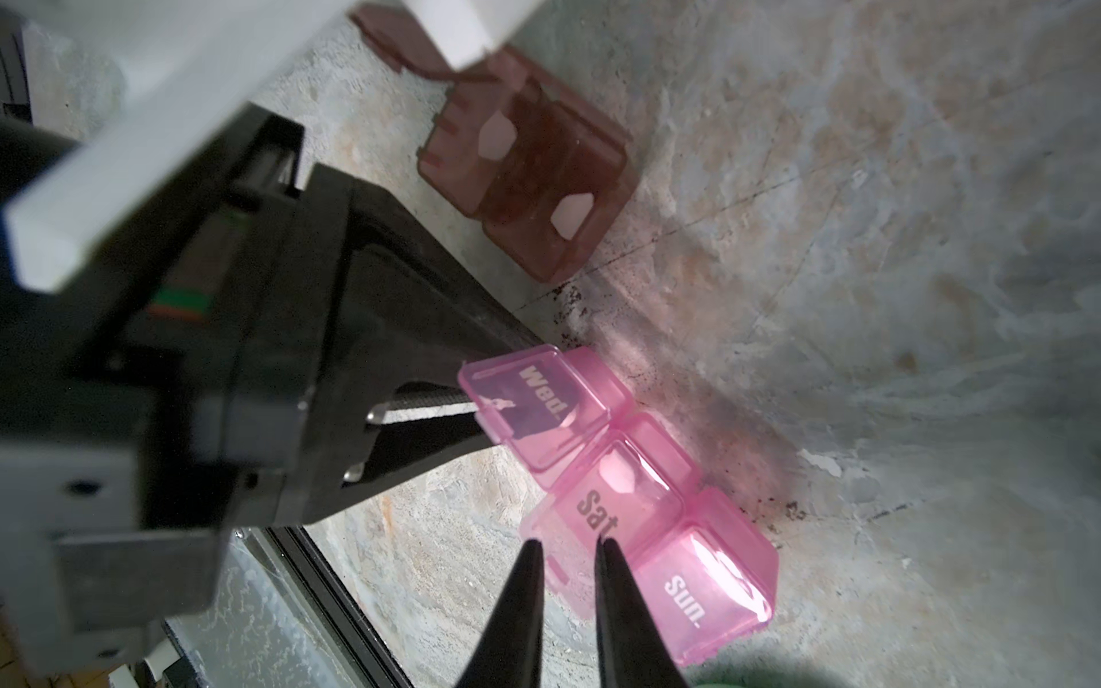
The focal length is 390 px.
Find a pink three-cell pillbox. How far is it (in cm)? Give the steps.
Location: (556, 421)
Edge pixels: (473, 363), (729, 640)
Size in the image = √((729 − 473)² + (640 − 363)²) = 377 px
Real size ≈ 9.0 cm
Depth = focal length × real size / size in the image = 390 × 9.0 / 377 = 9.3 cm
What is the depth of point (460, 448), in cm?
11.7
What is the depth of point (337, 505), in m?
0.098
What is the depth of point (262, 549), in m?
0.303
